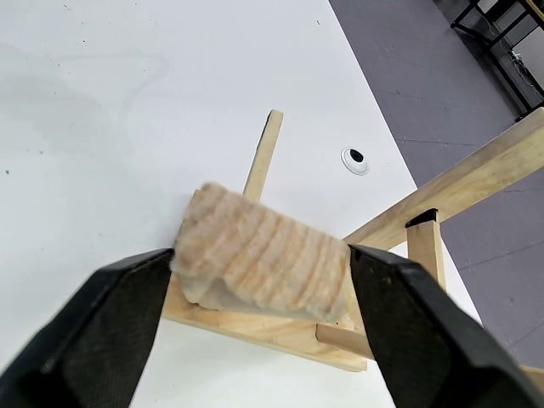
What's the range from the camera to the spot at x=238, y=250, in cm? 9.9 centimetres
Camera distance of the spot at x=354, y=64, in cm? 57.0 centimetres
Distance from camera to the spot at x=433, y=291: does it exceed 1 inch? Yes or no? yes
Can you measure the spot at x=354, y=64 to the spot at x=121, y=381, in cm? 68.3 centimetres
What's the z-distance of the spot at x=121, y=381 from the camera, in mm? 66 millimetres
